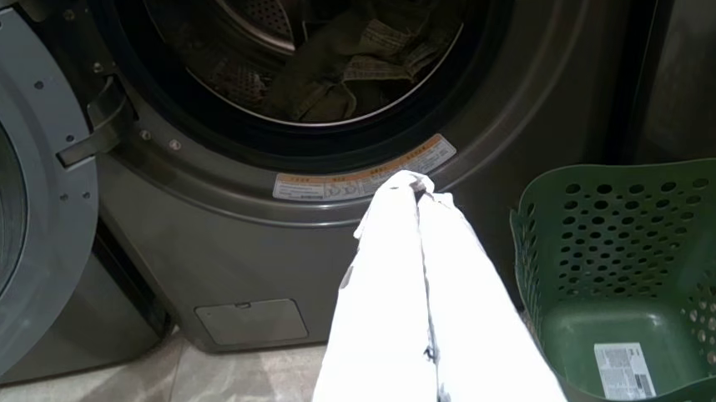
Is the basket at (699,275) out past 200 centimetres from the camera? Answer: no
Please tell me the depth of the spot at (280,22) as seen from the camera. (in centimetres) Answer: The z-distance from the camera to the spot at (280,22) is 107.5 centimetres.
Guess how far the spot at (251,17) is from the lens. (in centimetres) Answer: The spot at (251,17) appears at a camera distance of 106.3 centimetres.
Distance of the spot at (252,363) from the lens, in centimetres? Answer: From the lens, the spot at (252,363) is about 90.3 centimetres away.
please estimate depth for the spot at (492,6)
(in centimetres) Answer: The spot at (492,6) sits 58.3 centimetres from the camera.
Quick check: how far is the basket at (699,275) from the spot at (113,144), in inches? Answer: The Euclidean distance from the basket at (699,275) to the spot at (113,144) measures 30.7 inches.
